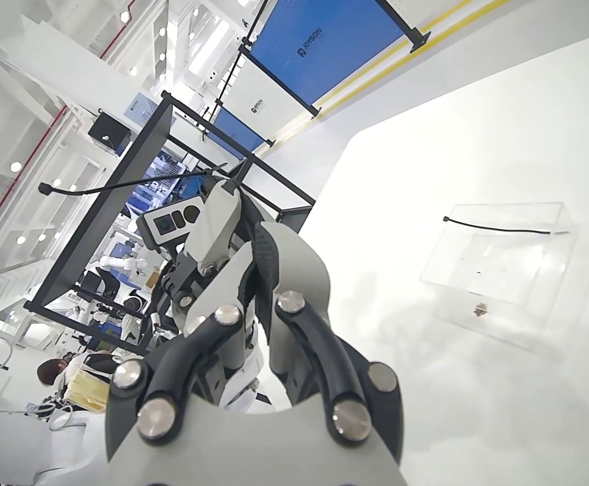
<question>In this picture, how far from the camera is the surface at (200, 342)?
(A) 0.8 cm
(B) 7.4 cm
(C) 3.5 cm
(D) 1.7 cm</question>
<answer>(B)</answer>
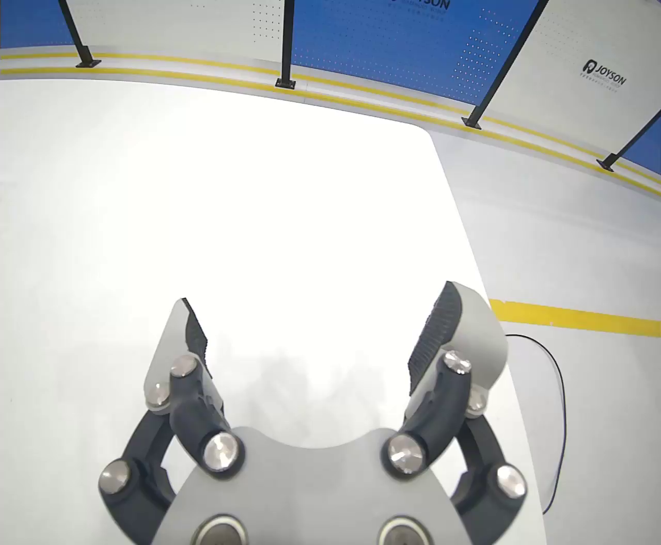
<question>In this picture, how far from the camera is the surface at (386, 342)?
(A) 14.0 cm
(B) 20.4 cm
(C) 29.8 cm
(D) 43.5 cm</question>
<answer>(B)</answer>
